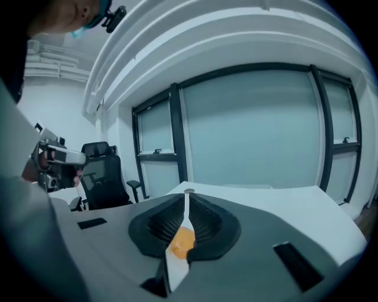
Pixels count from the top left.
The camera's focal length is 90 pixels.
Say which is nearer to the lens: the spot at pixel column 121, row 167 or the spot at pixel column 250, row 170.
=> The spot at pixel column 250, row 170, I think.
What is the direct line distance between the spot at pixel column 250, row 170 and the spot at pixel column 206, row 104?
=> 88 cm
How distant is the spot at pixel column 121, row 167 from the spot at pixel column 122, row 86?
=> Best guess: 135 cm.
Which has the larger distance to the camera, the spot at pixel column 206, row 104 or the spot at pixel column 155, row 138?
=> The spot at pixel column 155, row 138, it's more distant.
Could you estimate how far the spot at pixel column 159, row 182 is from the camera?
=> 141 cm, roughly.
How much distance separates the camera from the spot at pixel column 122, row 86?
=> 107 cm from the camera.
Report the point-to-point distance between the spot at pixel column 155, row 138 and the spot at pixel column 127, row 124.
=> Around 68 cm.
